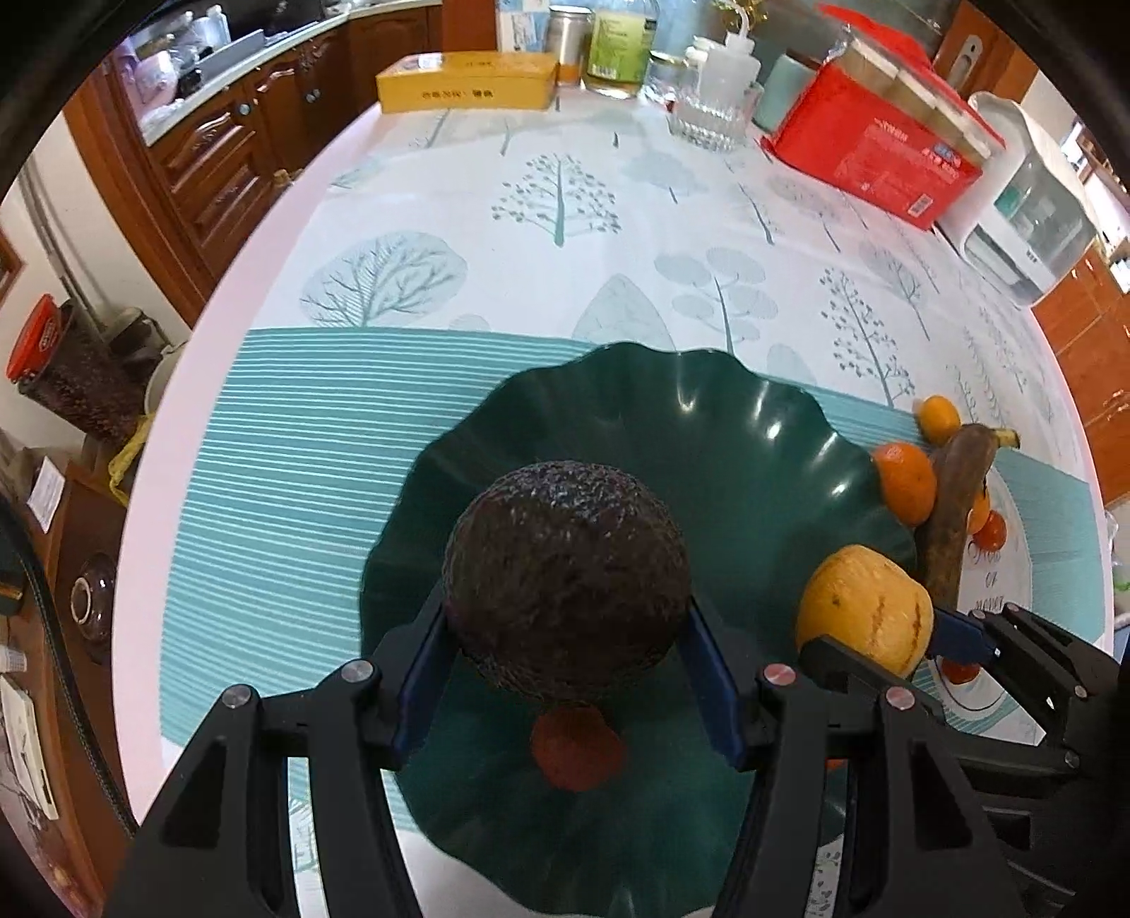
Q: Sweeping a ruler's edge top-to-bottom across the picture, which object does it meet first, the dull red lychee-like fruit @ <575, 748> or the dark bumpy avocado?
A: The dark bumpy avocado.
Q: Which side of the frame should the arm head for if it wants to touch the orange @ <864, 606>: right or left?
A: Right.
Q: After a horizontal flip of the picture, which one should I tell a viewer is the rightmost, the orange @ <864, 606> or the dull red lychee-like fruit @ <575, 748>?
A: The dull red lychee-like fruit.
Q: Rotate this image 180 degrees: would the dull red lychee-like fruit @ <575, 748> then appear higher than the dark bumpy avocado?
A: Yes.
